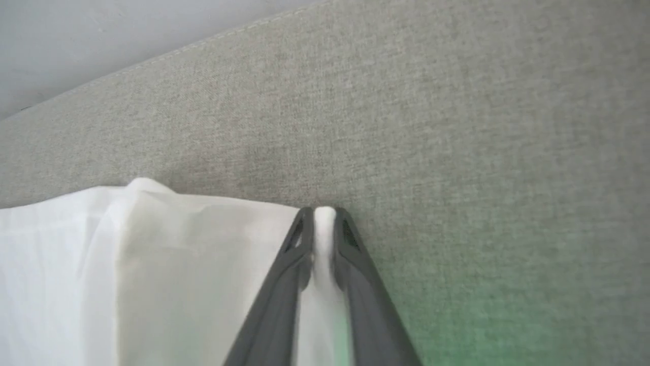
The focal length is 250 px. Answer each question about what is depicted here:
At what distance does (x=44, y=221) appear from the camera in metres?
0.153
